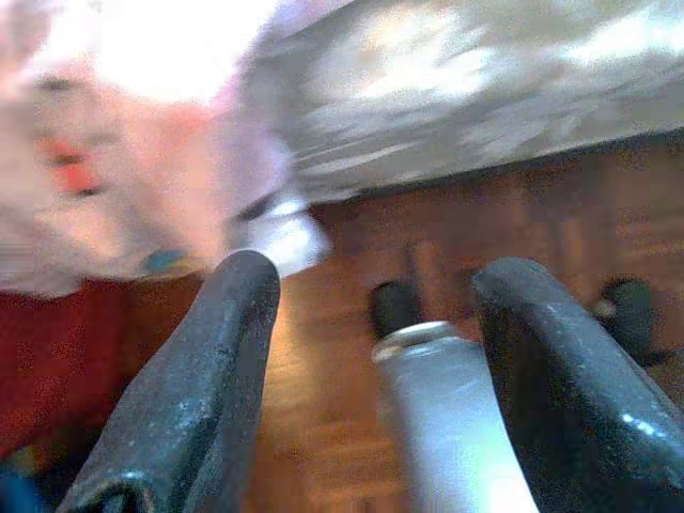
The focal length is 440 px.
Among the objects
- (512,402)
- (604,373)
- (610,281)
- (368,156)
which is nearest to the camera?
(604,373)

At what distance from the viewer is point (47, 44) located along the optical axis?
0.18 meters

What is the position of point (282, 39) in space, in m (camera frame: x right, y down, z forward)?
(-0.034, -0.119, 0.236)

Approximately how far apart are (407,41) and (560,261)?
52.7 centimetres

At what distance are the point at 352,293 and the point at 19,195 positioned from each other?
52.1 centimetres

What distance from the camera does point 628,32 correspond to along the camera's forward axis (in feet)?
0.85

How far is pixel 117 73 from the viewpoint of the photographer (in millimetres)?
183

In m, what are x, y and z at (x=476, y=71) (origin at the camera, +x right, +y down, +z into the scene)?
(0.082, -0.115, 0.267)

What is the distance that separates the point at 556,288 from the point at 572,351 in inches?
0.76

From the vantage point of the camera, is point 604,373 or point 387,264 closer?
point 604,373

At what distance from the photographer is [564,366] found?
6.4cm

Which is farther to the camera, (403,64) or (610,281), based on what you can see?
(610,281)

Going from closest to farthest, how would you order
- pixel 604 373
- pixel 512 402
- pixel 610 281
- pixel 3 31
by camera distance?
pixel 604 373
pixel 512 402
pixel 3 31
pixel 610 281

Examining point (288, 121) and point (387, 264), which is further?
point (387, 264)

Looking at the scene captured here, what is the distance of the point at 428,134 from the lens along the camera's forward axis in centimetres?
29.7

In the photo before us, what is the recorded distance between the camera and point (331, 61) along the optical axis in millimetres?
255

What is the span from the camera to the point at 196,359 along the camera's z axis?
63mm

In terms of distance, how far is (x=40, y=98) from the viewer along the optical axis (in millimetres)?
180

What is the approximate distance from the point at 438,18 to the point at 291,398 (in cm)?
60.6

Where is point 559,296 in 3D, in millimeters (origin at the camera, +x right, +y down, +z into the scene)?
(39, 7, 77)

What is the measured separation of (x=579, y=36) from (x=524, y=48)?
0.112ft

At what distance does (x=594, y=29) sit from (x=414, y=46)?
11.1cm

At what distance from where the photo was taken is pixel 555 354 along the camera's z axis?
0.218ft
